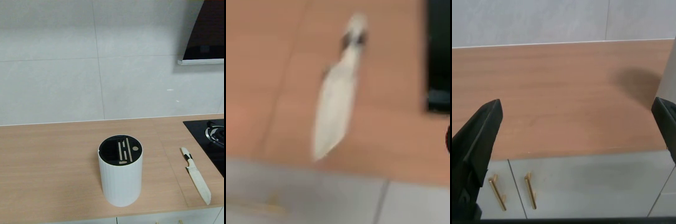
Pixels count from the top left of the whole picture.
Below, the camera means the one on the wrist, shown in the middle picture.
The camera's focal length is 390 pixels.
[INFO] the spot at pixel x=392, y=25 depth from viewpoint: 0.58 metres
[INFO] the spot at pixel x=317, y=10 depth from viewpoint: 0.60 metres
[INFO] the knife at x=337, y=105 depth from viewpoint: 0.48 metres
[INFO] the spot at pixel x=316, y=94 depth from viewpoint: 0.49 metres
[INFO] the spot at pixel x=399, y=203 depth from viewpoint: 0.49 metres
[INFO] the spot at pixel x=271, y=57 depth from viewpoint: 0.54 metres
